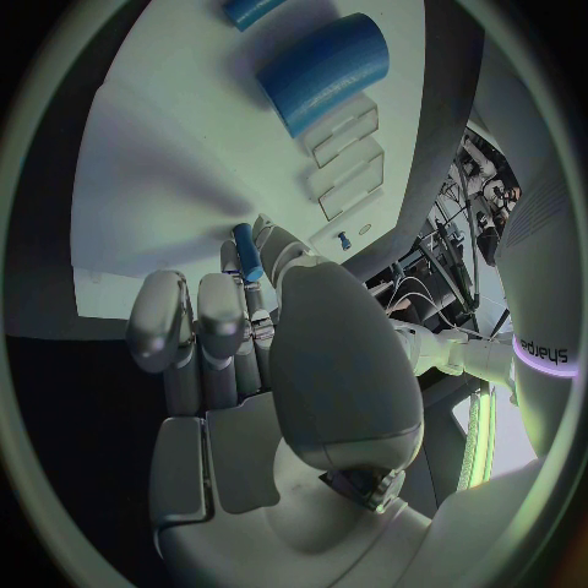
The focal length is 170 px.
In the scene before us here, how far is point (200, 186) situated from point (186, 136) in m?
0.03

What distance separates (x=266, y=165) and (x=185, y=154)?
56 millimetres

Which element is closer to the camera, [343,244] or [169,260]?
[169,260]

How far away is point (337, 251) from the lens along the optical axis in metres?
0.27

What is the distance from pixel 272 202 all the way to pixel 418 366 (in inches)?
17.15

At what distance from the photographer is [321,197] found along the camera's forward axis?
0.13 metres

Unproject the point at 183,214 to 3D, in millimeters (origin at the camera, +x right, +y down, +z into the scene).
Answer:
(-81, -48, 104)

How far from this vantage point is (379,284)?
1592 millimetres

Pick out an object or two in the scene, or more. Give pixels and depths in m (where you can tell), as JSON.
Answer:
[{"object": "small blue peg", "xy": [248, 251], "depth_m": 0.118}, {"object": "thick cylinder", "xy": [322, 72]}]

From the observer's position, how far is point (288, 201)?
0.474 ft

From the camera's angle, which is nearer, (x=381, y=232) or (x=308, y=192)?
(x=308, y=192)

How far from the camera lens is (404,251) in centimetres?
56.7

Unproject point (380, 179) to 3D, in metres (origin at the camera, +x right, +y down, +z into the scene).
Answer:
(0.086, -0.087, 0.128)

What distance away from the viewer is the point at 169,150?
0.07 meters

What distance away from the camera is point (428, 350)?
324 mm

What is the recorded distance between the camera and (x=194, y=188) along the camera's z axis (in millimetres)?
93

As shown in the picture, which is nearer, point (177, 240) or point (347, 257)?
point (177, 240)

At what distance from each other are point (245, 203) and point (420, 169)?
250 mm
